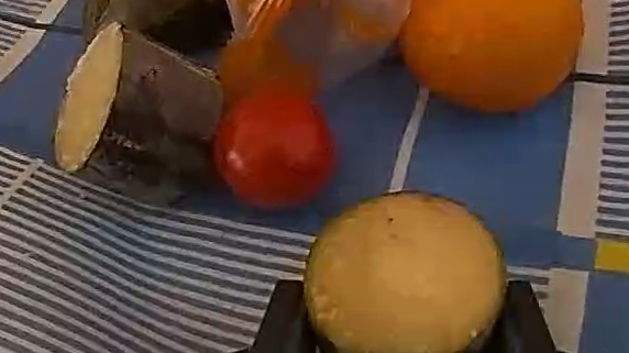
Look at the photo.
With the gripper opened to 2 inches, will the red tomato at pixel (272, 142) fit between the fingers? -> Yes
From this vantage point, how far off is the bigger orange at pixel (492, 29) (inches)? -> 5.4 inches
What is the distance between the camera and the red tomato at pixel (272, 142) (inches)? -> 5.4 inches
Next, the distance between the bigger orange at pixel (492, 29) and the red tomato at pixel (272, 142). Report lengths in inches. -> 2.0 inches
